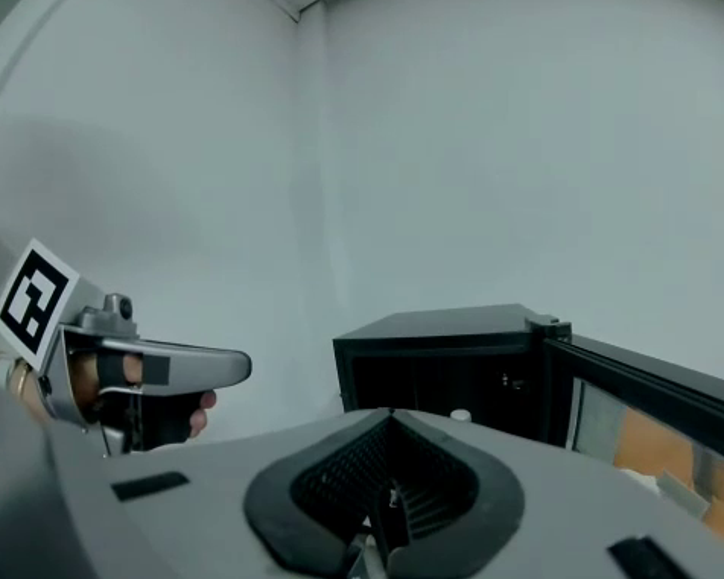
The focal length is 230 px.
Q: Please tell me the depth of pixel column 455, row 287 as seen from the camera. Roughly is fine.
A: 635 mm
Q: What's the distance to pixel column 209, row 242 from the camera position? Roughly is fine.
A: 564 mm
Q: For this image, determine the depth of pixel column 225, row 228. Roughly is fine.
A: 611 mm
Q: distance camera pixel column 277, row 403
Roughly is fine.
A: 677 mm
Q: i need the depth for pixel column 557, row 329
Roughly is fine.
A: 220 mm
